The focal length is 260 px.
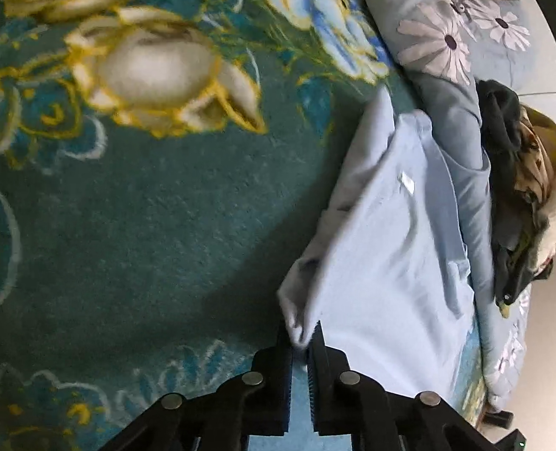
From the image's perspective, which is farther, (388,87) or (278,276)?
(388,87)

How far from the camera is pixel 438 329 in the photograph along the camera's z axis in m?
0.254

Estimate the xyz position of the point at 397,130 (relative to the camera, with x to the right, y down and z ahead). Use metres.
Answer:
(0.097, -0.082, 0.192)

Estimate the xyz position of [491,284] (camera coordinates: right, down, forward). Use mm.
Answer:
(394, 95, 353)

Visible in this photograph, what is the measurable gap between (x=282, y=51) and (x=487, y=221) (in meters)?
0.364

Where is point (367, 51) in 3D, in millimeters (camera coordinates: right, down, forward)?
(91, -192, 224)

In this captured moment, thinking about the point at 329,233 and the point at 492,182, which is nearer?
the point at 329,233

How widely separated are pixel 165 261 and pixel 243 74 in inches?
4.66

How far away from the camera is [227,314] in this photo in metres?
0.127

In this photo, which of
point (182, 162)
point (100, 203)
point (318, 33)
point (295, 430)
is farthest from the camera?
point (318, 33)

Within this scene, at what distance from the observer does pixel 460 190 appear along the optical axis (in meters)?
0.290

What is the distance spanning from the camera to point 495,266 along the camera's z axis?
34.6 cm

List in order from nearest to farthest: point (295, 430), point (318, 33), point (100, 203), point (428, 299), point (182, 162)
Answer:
1. point (100, 203)
2. point (182, 162)
3. point (295, 430)
4. point (318, 33)
5. point (428, 299)

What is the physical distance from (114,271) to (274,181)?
3.86 inches

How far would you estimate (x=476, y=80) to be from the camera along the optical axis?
0.268m

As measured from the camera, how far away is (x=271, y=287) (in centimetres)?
14.3

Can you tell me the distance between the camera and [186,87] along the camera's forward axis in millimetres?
123

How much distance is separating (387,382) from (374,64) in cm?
32.1

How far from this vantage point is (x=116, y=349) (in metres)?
0.092

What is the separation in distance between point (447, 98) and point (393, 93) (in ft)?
0.241

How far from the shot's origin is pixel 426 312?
23.4 centimetres

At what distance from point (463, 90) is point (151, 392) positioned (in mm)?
404

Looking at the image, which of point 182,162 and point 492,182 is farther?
point 492,182
